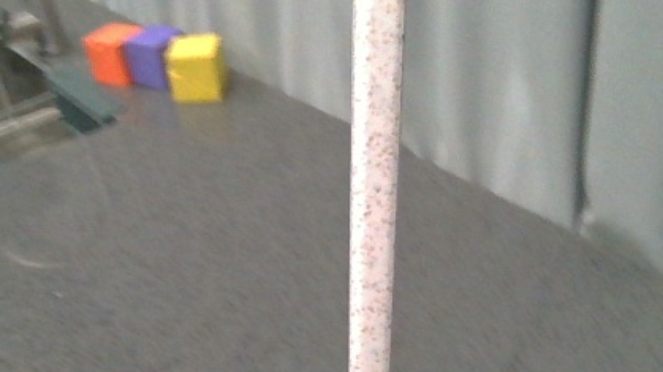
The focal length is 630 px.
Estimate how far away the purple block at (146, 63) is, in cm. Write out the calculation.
True size ≈ 8.1 cm
Edge pixels: (141, 84), (157, 26)
Size in the image = √((157 − 141)² + (84 − 26)²) = 60 px
Depth = focal length × true size ÷ size in the image = 630 × 8.1 ÷ 60 = 85.0 cm
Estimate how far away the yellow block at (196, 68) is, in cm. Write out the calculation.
True size ≈ 8.6 cm
Edge pixels: (192, 34), (200, 100)
Size in the image = √((200 − 192)² + (100 − 34)²) = 66 px
Depth = focal length × true size ÷ size in the image = 630 × 8.6 ÷ 66 = 82.1 cm
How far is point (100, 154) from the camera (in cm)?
75.2
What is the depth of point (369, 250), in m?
0.09
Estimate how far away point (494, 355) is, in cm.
45.9
